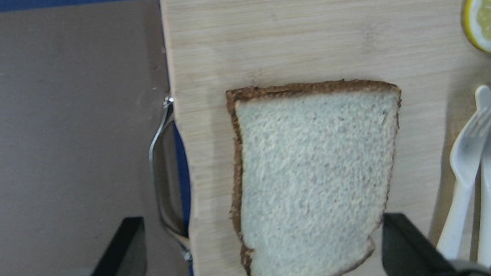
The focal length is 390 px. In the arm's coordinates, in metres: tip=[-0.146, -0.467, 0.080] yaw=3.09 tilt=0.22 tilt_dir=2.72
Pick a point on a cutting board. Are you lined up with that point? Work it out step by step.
Cutting board: pixel (376, 20)
Going straight down, the gripper lands at: (223, 150)
Gap right in the image ≈ 0.098 m
Gap up in the image ≈ 0.077 m
Image right, in the arm's axes = (cos(yaw), sin(yaw)) = (cos(3.09), sin(3.09)) = (-0.999, 0.052)
Image up, in the arm's axes = (-sin(yaw), cos(yaw)) = (-0.052, -0.999)
Move = gap right * image right + gap up * image up = 0.098 * (-0.999, 0.052) + 0.077 * (-0.052, -0.999) = (-0.102, -0.072) m
Target = tip + move = (-0.146, -0.467) + (-0.102, -0.072) = (-0.248, -0.539) m
Distance to move = sqrt((-0.102)^2 + (-0.072)^2) = 0.125 m
Lined up (within 0.02 m)? 0.125 >= 0.02, so no
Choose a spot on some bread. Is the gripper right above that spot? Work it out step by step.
Bread: pixel (315, 158)
Going straight down, the gripper lands at: (223, 150)
Gap right in the image ≈ 0.054 m
Gap up in the image ≈ -0.005 m
Image right, in the arm's axes = (cos(yaw), sin(yaw)) = (cos(3.09), sin(3.09)) = (-0.999, 0.052)
Image up, in the arm's axes = (-sin(yaw), cos(yaw)) = (-0.052, -0.999)
Move = gap right * image right + gap up * image up = 0.054 * (-0.999, 0.052) + (-0.005) * (-0.052, -0.999) = (-0.054, 0.008) m
Target = tip + move = (-0.146, -0.467) + (-0.054, 0.008) = (-0.200, -0.459) m
Distance to move = sqrt((-0.054)^2 + 0.008^2) = 0.055 m
Lined up (within 0.02 m)? 0.055 >= 0.02, so no
